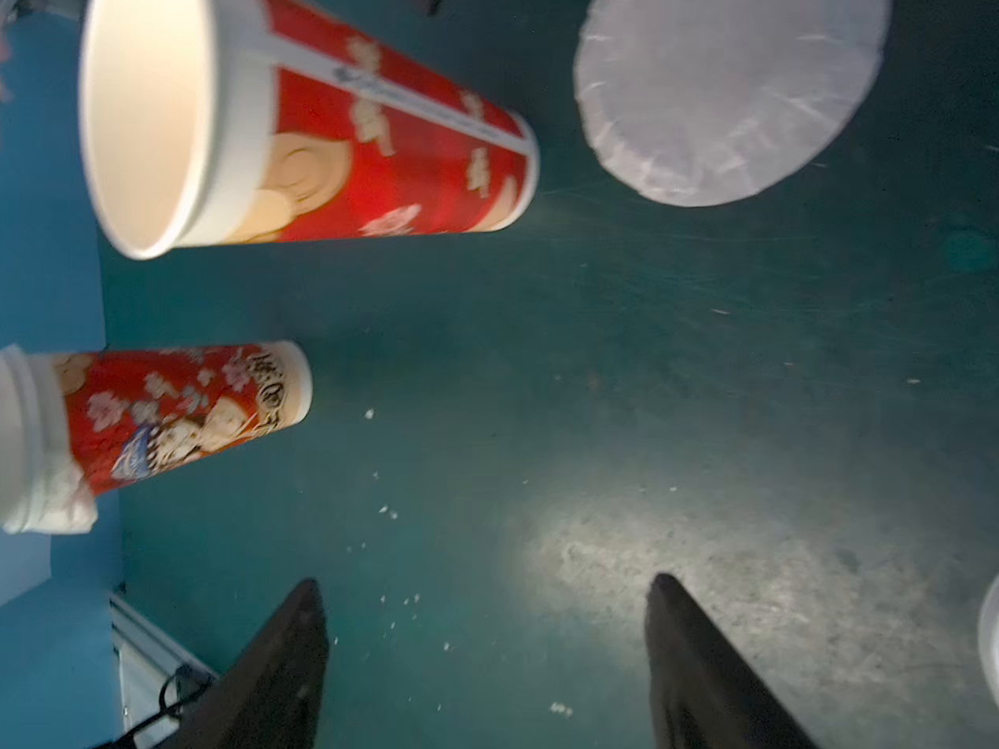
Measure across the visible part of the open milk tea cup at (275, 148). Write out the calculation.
Actual size ~ 7.5 cm
Edges: (219, 245), (348, 25)
Apparent size = sqrt((348 - 219)**2 + (245 - 25)**2) = 255 px
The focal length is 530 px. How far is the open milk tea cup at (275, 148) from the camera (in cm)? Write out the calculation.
Depth = focal length * actual size / apparent size = 530 * 7.5 / 255 = 15.6 cm
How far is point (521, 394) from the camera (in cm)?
27.9
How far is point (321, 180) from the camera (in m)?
0.16
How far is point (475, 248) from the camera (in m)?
0.29
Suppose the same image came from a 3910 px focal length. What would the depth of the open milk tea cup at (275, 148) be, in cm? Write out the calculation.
Depth = focal length * actual size / apparent size = 3910 * 7.5 / 255 = 115.0 cm
